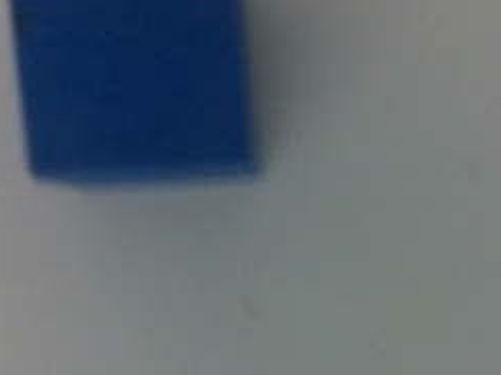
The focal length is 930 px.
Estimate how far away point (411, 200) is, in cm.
25.8
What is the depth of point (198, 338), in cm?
25.8
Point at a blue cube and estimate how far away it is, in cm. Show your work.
Pixel: (132, 56)
Edges: (17, 67), (245, 49)
Size in pixels = sqrt((245 - 17)**2 + (67 - 49)**2) = 229 px
Actual size ~ 5.0 cm
Depth = focal length * actual size / size in pixels = 930 * 5.0 / 229 = 20.3 cm
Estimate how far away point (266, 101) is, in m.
0.26
